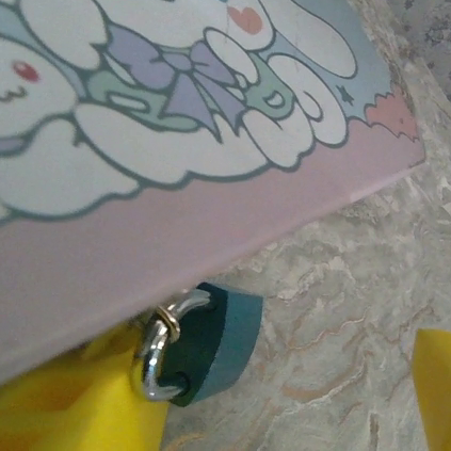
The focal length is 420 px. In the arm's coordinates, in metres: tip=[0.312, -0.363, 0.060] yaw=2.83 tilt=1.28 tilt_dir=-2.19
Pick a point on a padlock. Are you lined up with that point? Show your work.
Padlock: pixel (202, 342)
Spot straight below the gripper: (185, 391)
Error right in the image ~ -0.019 m, ignoring height (the point only appears right of the landing spot because of the viewpoint)
Error up in the image ~ -0.001 m
Image right, in the arm's axes = (cos(yaw), sin(yaw)) = (cos(2.83), sin(2.83)) = (-0.952, 0.307)
Image up, in the arm's axes = (-sin(yaw), cos(yaw)) = (-0.307, -0.952)
Move = error right * image right + error up * image up = -0.019 * (-0.952, 0.307) + (-0.001) * (-0.307, -0.952) = (0.018, -0.005) m
Target = tip + move = (0.312, -0.363) + (0.018, -0.005) = (0.330, -0.368) m
Distance to move = sqrt(0.018**2 + (-0.005)**2) = 0.019 m
Lined up (within 0.02 m)? 0.019 < 0.02, so yes
